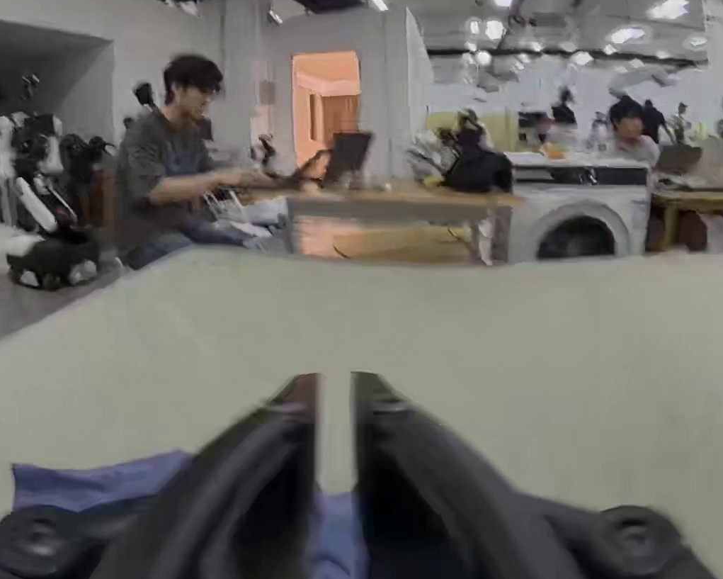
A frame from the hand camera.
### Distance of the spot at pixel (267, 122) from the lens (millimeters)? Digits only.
6096

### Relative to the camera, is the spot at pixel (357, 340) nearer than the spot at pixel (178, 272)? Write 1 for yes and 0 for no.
1

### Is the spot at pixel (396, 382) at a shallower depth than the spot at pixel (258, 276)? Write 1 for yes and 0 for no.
1

